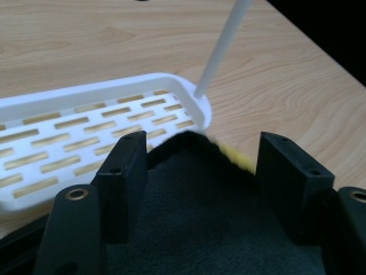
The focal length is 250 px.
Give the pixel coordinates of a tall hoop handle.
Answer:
[222,49]

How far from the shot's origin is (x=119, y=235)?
2.93 inches

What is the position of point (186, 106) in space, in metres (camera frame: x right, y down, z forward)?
(0.002, -0.025, 0.200)

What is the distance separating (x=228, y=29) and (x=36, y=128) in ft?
0.435

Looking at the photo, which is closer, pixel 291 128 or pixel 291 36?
pixel 291 128

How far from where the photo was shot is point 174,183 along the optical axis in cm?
17.0

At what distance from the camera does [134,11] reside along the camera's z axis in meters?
0.285

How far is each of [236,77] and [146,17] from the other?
0.410 ft

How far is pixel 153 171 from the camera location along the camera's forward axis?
167 mm

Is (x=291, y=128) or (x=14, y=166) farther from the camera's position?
(x=291, y=128)

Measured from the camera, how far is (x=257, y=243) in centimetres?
16.4

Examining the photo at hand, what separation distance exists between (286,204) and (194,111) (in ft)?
0.400

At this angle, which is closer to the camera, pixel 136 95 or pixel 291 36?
pixel 136 95

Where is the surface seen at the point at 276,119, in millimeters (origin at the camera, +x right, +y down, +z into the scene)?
(94, -18, 251)

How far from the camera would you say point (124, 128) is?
0.566ft

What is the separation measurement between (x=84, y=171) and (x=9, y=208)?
4.0cm

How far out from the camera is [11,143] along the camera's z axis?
14.0 cm

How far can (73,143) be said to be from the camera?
154 mm
